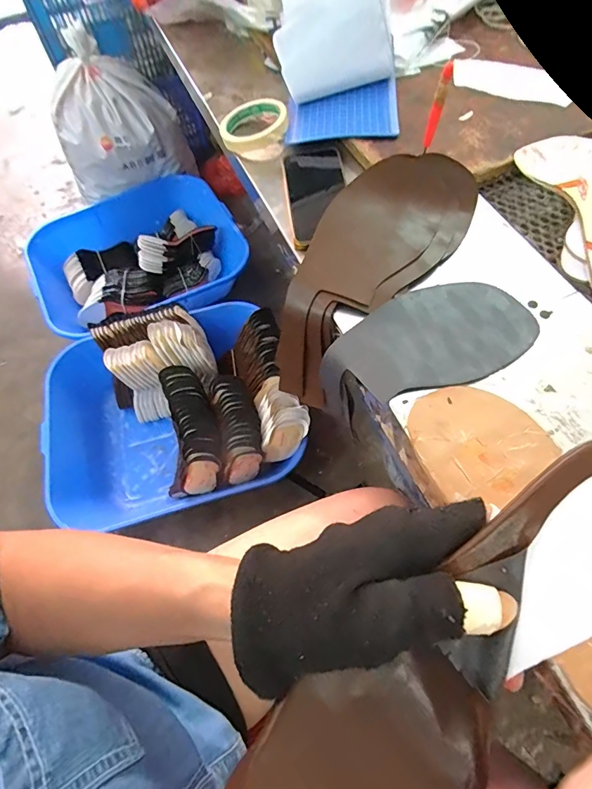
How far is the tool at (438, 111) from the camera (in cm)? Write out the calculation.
Edge pixels: (451, 60), (423, 151)
Real span across the view ≈ 9.7 cm
Apparent span = √((451 − 423)² + (151 − 60)²) = 95 px
Focal length ≈ 420 px
Distance from the camera = focal length × real span ÷ apparent span = 420 × 9.7 ÷ 95 = 42.9 cm
